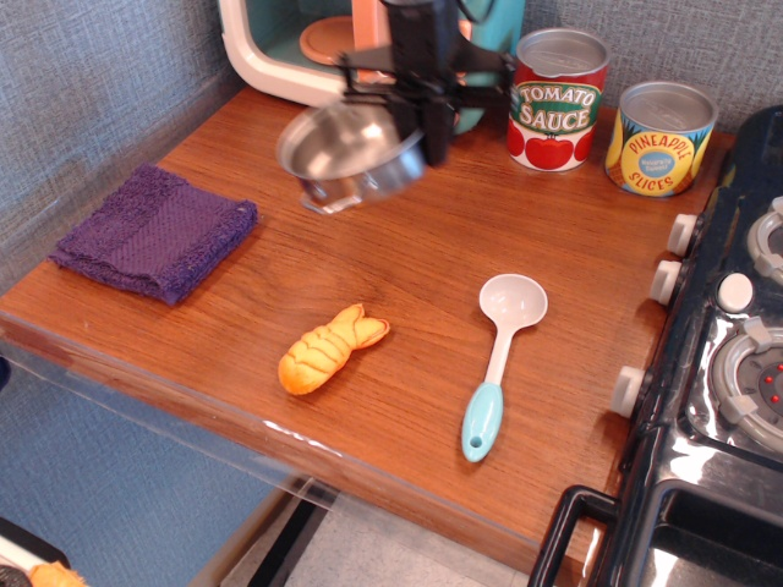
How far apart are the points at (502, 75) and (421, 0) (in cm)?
6.5
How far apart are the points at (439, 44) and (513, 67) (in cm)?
4.2
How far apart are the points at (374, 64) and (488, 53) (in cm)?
6.3
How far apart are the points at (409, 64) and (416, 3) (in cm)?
4.2
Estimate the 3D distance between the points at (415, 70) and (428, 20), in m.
0.032
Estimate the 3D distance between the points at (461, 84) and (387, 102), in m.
0.045
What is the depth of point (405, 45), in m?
0.397
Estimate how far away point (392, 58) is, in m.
0.419
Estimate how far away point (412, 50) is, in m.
0.398
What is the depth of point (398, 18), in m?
0.385
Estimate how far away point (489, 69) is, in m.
0.400
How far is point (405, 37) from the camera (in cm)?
39.3
